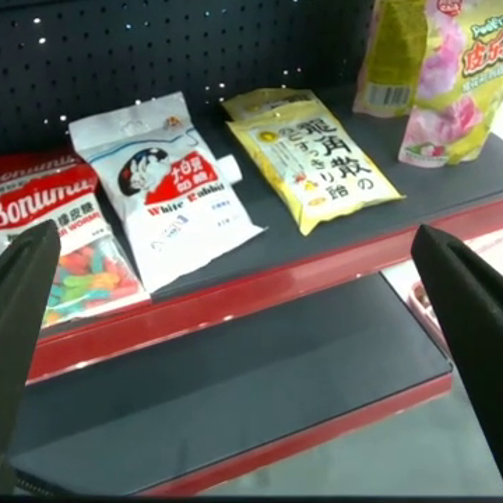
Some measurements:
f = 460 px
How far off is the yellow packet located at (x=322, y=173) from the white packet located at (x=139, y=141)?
Just about 8.2 in.
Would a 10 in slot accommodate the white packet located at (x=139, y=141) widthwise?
Yes
